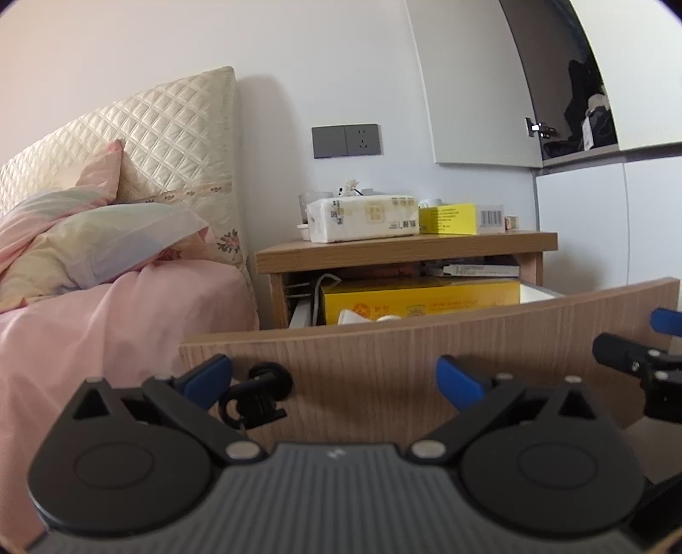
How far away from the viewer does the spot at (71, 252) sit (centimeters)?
28.6 cm
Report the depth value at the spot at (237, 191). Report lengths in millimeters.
664 mm
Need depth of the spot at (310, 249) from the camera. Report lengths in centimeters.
33.6 cm
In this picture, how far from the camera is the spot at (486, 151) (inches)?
28.3 in
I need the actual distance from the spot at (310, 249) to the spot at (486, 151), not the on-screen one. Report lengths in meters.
0.652 m
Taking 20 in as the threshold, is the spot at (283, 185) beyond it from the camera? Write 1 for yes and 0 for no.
1
